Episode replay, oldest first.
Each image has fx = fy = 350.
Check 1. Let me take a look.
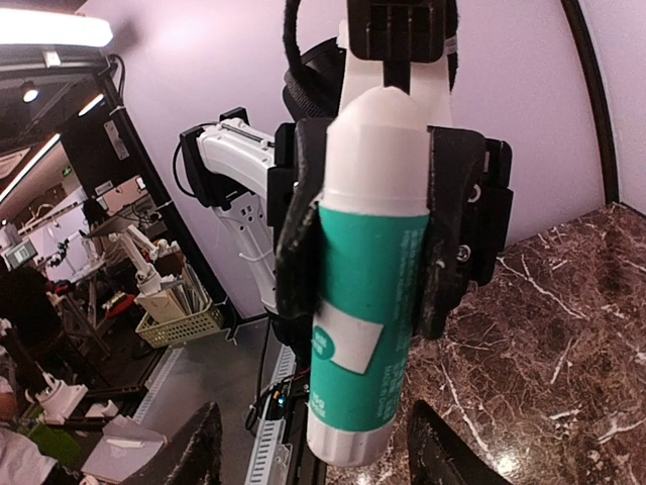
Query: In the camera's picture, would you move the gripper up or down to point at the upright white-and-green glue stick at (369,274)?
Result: up
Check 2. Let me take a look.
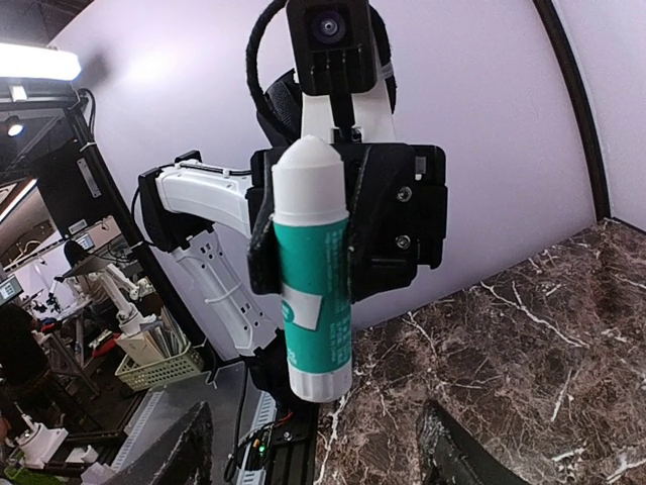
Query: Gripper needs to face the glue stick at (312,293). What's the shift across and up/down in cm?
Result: left by 0.1 cm and up by 3.1 cm
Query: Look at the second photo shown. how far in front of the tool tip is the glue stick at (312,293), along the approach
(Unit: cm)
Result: 2.1 cm
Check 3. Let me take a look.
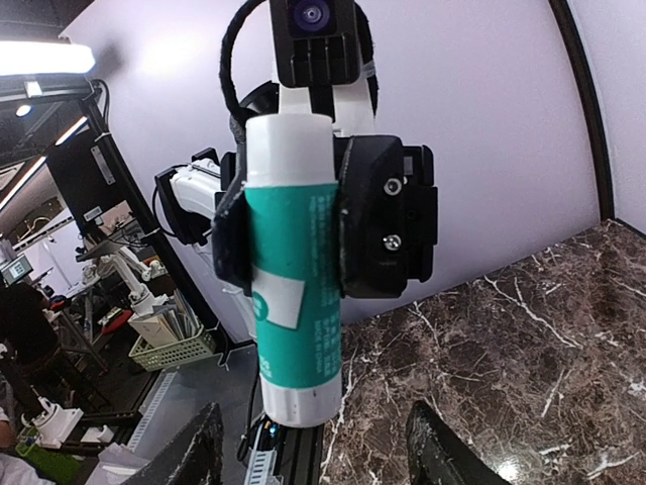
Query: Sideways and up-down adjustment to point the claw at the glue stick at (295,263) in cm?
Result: left by 0.4 cm and up by 5.0 cm
